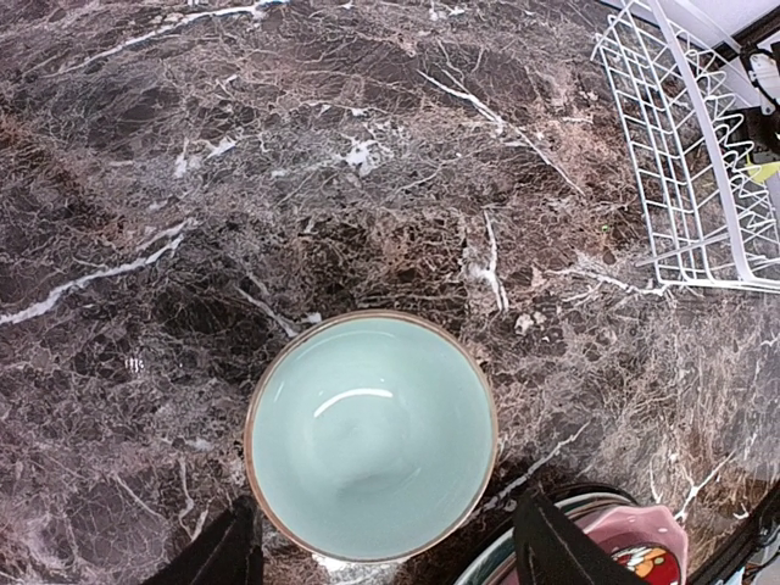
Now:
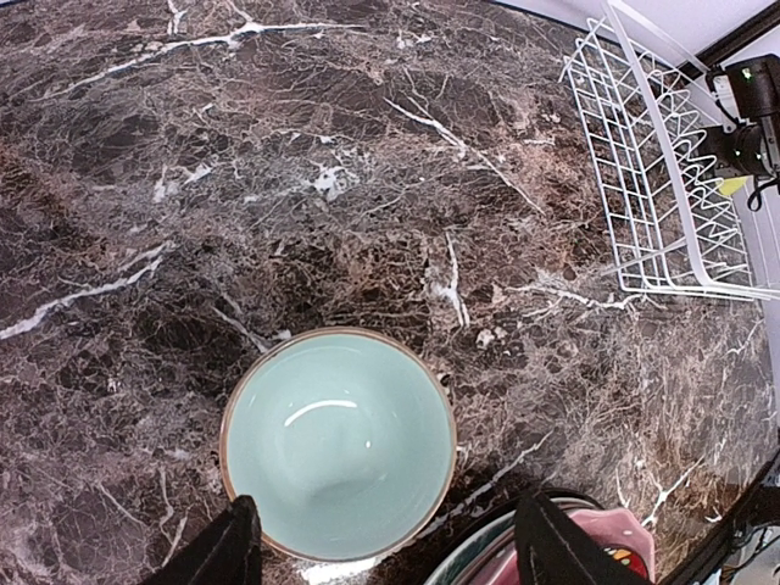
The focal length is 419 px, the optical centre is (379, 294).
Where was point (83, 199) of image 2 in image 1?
[99, 175]
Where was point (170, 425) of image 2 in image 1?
[190, 414]
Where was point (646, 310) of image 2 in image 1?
[684, 297]
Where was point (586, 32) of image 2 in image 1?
[619, 9]
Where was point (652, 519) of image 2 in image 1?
[682, 515]
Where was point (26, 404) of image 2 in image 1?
[39, 391]
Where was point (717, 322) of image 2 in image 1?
[751, 312]
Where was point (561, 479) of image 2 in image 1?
[596, 472]
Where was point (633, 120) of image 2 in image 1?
[669, 100]
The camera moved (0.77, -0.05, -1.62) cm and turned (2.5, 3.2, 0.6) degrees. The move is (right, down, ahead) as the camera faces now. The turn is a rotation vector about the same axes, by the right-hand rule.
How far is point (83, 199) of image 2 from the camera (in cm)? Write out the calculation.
Match in image 1: (99, 175)
Lens distortion: too large to triangulate
Depth by eye ≈ 22.6 cm
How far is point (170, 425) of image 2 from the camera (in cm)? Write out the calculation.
Match in image 1: (190, 414)
Lens distortion: too large to triangulate
Depth by eye ≈ 21.9 cm
